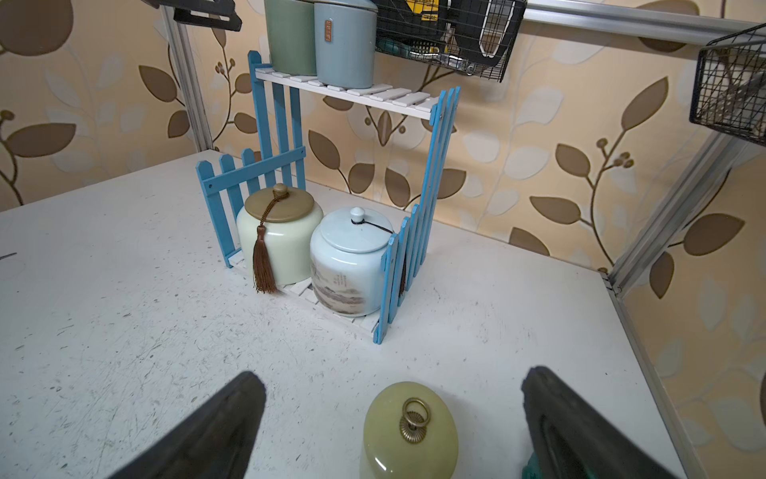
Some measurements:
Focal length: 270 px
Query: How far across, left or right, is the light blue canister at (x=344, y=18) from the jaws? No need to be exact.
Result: Around 6 cm to the left.
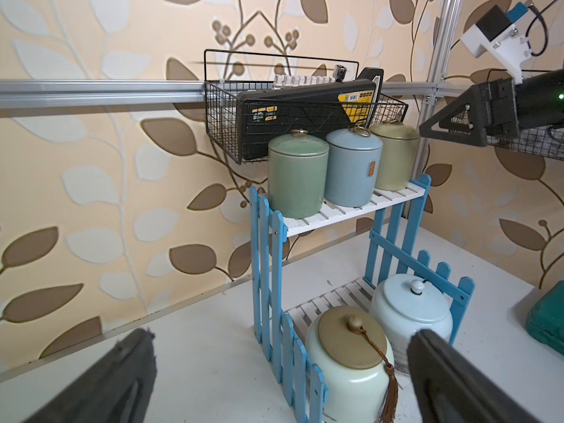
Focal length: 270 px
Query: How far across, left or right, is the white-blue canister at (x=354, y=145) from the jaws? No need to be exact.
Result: Around 9 cm to the right.
